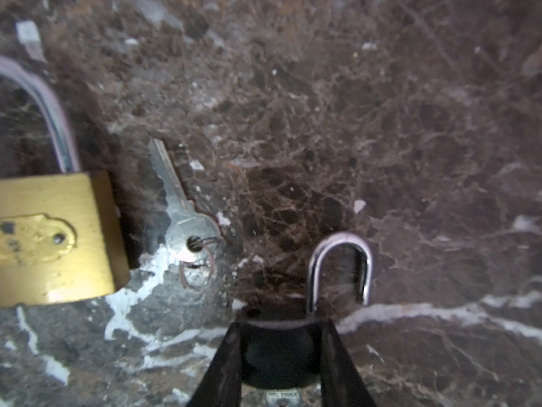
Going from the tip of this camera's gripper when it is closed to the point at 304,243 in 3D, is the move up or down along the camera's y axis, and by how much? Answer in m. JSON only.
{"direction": "up", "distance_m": 0.036}

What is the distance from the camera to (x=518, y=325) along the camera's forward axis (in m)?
0.096

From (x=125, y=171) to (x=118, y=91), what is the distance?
0.083 feet

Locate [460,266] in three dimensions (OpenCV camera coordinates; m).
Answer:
(0.078, 0.024, 0.091)

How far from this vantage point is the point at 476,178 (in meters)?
0.083

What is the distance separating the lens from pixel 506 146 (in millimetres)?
81

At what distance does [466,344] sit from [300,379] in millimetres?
80

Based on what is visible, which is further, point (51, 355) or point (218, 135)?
point (51, 355)

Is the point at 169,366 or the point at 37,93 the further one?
the point at 169,366

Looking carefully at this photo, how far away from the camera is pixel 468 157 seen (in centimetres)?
8.2

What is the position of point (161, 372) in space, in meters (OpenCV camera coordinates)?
(-0.049, 0.071, 0.103)

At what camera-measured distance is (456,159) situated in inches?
3.22

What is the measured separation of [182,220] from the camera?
0.282ft

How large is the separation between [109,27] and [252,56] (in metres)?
0.046

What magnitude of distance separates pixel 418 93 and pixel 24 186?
128mm

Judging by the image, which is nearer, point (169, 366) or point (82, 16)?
point (82, 16)

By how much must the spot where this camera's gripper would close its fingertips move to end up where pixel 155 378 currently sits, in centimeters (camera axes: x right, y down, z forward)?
(-5.4, 2.3, 1.0)

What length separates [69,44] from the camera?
0.251 ft

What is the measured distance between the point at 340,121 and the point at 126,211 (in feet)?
0.279

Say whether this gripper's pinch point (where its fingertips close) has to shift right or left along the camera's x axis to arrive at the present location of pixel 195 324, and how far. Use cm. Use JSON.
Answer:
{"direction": "left", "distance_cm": 3.4}

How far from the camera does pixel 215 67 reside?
77mm

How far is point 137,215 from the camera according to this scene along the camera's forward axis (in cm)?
8.8

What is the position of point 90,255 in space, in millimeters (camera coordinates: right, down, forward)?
(-59, 16, 76)

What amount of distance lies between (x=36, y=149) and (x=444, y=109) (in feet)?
0.476

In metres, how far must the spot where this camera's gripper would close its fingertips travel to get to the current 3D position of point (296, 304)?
0.014
